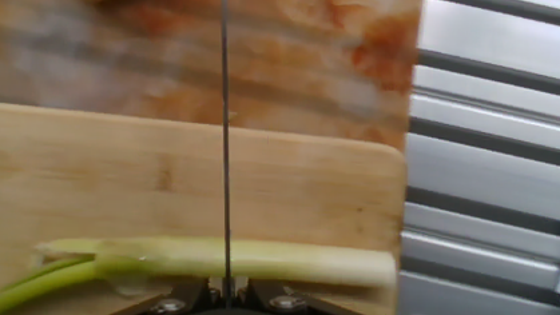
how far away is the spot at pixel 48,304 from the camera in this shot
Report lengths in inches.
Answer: 12.9 inches
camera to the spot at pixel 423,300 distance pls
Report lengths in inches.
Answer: 14.2 inches
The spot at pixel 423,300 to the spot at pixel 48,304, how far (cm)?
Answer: 21.0 centimeters
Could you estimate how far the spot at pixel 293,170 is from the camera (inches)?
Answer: 13.2 inches
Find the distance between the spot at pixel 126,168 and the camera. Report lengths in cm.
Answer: 33.1 centimeters
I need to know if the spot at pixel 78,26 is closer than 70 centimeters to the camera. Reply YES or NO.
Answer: YES
